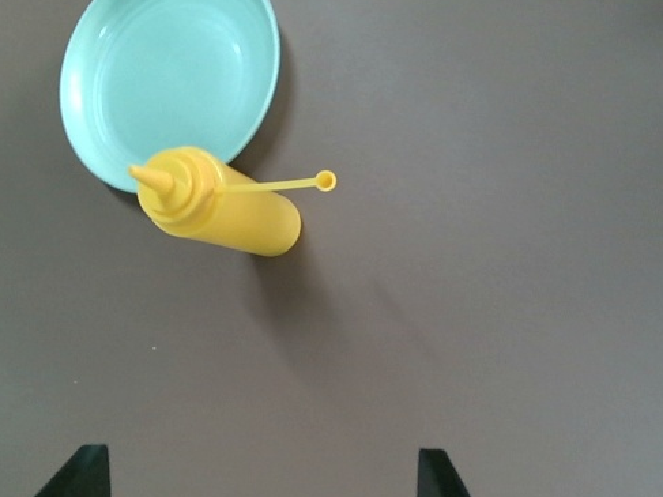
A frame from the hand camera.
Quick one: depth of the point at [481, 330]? 361 mm
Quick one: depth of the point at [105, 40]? 451 mm
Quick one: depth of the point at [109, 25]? 449 mm
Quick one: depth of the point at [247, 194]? 291 mm
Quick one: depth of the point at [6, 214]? 474 mm
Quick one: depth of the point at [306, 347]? 389 mm
